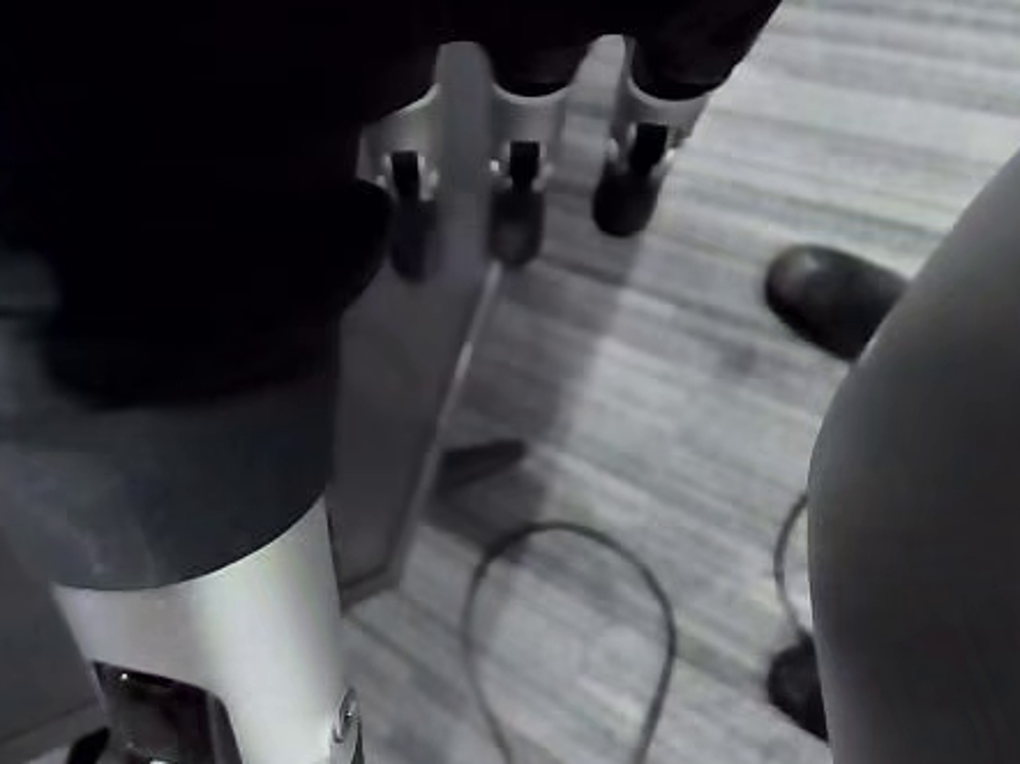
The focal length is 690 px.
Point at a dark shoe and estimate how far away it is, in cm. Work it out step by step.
Pixel: (829, 296)
Edge pixels: (806, 341), (849, 254)
Size in the image = sqrt((849 - 806)^2 + (341 - 254)^2) = 97 px
Actual size ≈ 7.3 cm
Distance = focal length * actual size / size in the image = 690 * 7.3 / 97 = 51.9 cm
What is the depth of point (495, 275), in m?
0.432
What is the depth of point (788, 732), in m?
0.549
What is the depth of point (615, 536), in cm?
61.0
